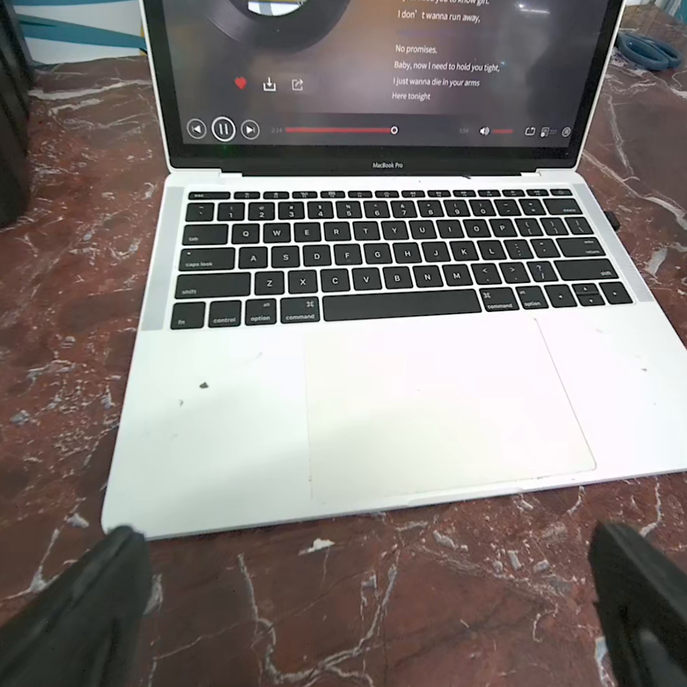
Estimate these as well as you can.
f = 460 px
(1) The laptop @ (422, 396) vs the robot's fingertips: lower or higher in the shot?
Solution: Higher
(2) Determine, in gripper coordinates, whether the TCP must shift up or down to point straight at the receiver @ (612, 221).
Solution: down
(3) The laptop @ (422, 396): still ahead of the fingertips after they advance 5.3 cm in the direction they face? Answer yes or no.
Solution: Yes
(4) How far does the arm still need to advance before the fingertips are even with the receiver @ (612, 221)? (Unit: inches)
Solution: 10.3
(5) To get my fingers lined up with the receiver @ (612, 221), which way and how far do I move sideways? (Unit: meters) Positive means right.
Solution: 0.181
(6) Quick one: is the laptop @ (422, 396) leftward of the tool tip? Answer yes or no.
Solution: No
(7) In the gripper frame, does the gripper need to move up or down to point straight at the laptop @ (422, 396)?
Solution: down
